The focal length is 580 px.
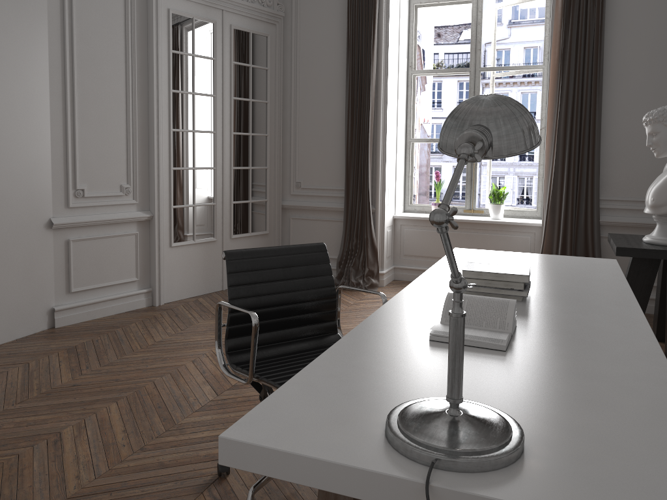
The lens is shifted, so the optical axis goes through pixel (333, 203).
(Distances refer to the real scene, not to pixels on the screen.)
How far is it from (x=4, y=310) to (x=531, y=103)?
7243 mm

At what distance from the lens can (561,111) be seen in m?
5.00

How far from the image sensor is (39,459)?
2442 mm

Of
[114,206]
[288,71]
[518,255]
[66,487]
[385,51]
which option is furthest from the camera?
[288,71]

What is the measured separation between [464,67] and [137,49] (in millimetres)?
5521

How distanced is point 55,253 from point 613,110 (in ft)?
15.3

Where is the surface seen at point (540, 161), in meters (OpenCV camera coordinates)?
(2.08, -0.42, 5.80)

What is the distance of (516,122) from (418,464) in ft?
2.29

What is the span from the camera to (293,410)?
49.2 inches

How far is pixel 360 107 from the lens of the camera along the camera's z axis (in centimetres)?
570

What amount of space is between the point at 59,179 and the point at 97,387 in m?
1.75

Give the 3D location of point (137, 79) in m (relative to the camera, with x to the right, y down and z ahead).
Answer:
(-1.61, -1.01, 4.72)

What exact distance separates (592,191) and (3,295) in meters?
4.61

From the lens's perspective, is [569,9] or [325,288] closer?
[325,288]

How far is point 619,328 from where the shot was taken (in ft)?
6.23

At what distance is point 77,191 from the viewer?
4.36 meters

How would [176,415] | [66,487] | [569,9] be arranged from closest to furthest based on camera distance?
[66,487], [176,415], [569,9]

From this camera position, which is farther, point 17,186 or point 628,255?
point 17,186

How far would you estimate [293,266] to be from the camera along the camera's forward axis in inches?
94.7

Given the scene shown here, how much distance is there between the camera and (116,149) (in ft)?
15.1

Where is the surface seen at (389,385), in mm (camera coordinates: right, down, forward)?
(135, 442, 1399)

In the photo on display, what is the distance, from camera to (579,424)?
1.20 m

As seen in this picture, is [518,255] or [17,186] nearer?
[518,255]
